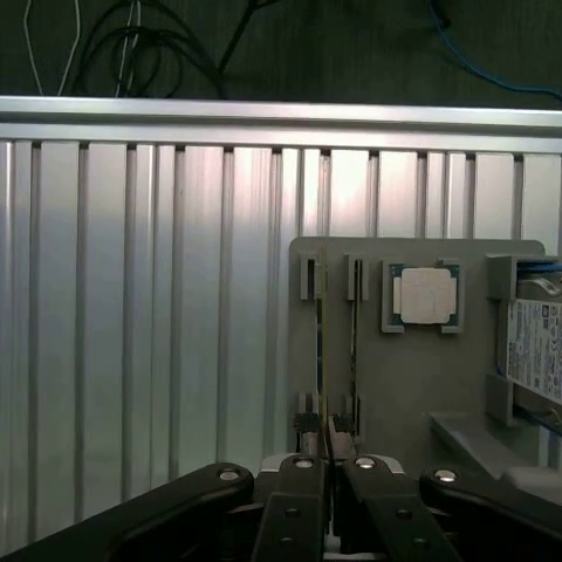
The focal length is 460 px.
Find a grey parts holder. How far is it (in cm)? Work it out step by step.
Location: (419, 371)
Opposite edges: (413, 472), (417, 239)
Apparent size = √((417 - 413)² + (472 - 239)²) = 233 px
True size ≈ 19.0 cm
Distance from the camera = focal length × true size / apparent size = 460 × 19.0 / 233 = 37.5 cm
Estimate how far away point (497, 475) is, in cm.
25.7
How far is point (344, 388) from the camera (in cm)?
37.2
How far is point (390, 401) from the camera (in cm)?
37.4
